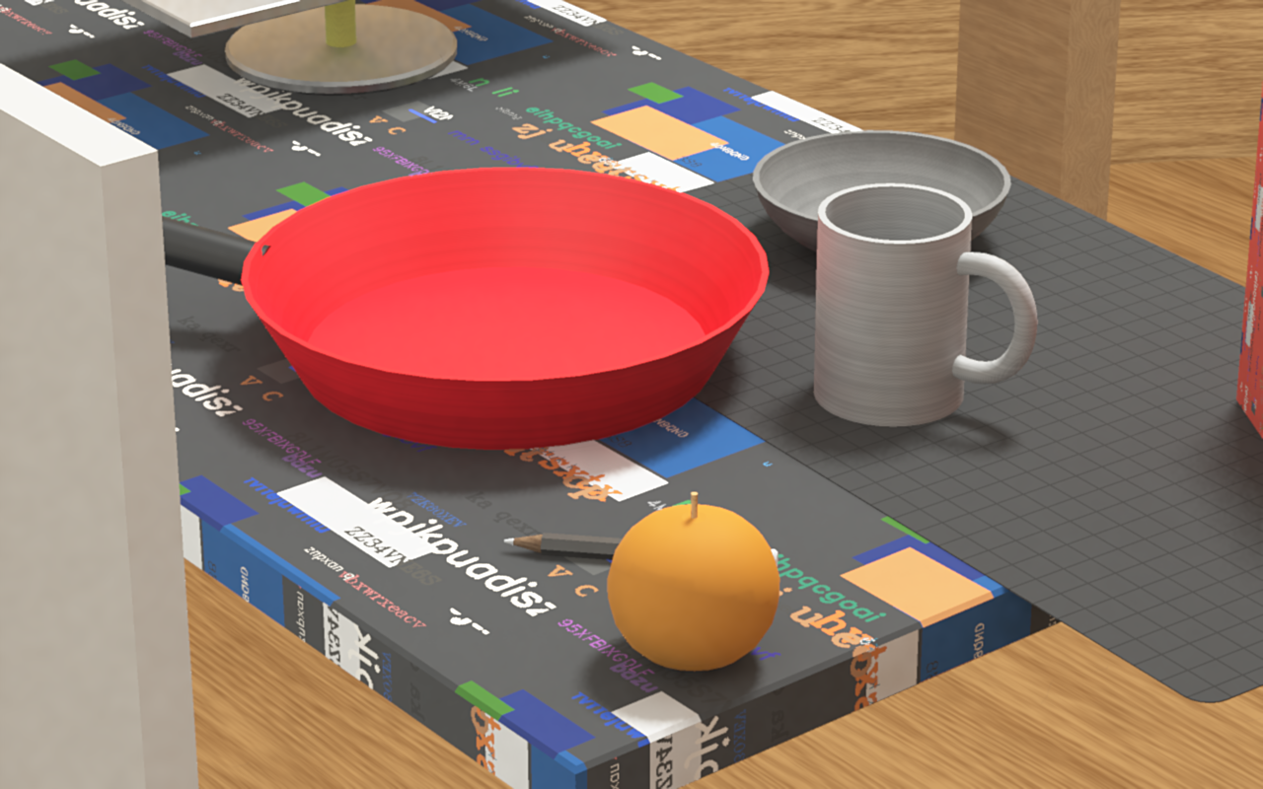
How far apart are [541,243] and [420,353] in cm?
11.7

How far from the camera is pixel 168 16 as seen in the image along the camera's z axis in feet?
5.943

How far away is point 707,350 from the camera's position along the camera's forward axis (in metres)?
1.539

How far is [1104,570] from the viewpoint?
1.432 m

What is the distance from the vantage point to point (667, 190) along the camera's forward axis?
1.679 meters

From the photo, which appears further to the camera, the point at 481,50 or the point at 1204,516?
the point at 481,50

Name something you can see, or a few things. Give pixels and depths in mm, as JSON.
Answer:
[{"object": "mug", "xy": [904, 306], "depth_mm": 1526}]

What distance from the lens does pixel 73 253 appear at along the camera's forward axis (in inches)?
42.85

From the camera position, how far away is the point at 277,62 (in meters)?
1.943

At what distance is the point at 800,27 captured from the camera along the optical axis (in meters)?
4.026

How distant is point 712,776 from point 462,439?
1.451 metres

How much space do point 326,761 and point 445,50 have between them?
1131 millimetres

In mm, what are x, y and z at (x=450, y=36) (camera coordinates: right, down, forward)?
(-102, -202, 1980)

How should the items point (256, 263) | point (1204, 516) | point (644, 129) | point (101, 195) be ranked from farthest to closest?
point (644, 129), point (256, 263), point (1204, 516), point (101, 195)

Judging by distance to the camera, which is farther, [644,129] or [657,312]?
[644,129]

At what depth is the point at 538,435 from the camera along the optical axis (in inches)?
60.03

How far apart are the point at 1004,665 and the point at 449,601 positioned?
174.9cm

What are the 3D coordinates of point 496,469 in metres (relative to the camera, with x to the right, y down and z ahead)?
(-0.058, 0.033, 1.515)
